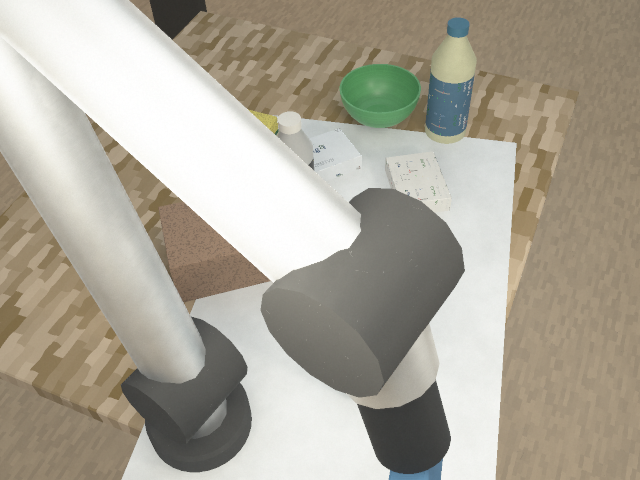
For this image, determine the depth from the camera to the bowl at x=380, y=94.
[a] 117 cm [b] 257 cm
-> [a] 117 cm
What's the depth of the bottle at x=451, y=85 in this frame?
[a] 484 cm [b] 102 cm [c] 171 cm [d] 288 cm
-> [b] 102 cm
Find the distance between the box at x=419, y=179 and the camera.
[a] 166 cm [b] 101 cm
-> [b] 101 cm
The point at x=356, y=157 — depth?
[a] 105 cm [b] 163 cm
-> [a] 105 cm
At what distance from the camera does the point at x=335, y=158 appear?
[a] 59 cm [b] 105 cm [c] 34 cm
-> [b] 105 cm
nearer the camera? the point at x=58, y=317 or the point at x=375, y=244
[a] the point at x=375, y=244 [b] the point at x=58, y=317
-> [a] the point at x=375, y=244
